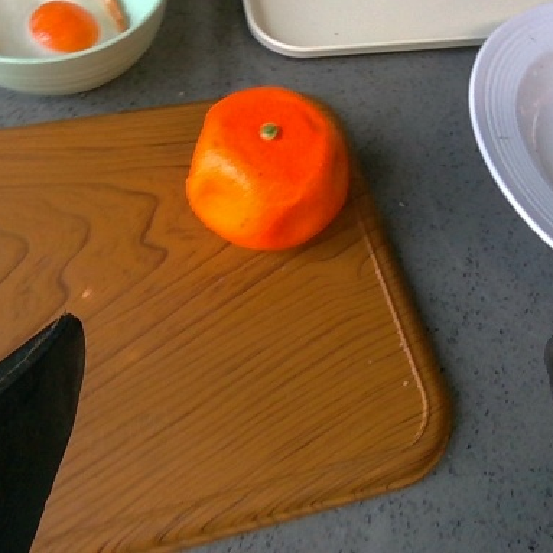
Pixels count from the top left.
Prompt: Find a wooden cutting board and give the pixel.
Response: (x=16, y=322)

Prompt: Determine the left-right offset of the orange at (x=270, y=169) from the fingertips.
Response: About 0.4 cm left.

